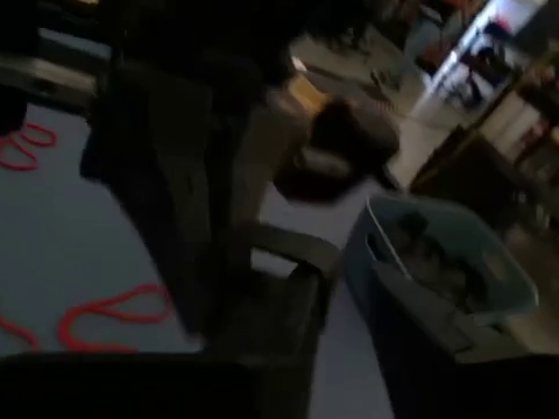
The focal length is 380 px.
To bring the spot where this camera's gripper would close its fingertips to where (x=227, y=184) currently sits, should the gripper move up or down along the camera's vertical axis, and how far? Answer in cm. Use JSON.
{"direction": "up", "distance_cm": 2.8}

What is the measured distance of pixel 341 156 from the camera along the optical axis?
183 millimetres

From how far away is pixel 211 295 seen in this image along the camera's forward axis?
0.375 feet

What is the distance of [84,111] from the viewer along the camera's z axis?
0.136m

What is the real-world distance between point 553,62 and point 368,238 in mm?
2590

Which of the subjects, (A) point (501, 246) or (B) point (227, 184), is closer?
(B) point (227, 184)

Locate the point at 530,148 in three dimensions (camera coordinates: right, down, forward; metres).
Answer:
(1.860, -0.454, 2.648)

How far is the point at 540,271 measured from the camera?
8.342 ft

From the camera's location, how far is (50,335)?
24.4 centimetres

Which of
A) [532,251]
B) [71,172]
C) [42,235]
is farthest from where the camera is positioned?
[532,251]

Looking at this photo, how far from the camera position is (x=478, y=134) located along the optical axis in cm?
233.6

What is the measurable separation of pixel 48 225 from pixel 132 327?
105mm

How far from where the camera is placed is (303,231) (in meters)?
0.428

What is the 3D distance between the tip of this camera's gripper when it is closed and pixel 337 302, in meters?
0.275

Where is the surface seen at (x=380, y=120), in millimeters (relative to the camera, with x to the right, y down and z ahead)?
(49, -43, 181)

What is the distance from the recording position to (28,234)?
11.28 inches

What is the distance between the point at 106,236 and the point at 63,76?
208mm

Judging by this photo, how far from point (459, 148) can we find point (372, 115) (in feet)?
8.055

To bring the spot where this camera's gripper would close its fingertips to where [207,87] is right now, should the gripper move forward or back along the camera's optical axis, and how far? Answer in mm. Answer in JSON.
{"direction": "forward", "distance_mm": 19}

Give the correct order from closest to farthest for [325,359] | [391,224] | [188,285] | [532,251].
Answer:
[188,285] < [325,359] < [391,224] < [532,251]

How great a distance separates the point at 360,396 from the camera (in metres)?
0.305

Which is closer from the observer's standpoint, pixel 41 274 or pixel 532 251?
pixel 41 274

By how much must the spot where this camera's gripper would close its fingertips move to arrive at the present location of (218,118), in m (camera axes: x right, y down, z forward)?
(-0.042, -0.053, 0.034)

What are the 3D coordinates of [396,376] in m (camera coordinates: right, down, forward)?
(0.026, 0.037, 0.082)

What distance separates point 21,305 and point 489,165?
2.413 metres

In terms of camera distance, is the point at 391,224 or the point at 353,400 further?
the point at 391,224

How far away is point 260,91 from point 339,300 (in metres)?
0.271
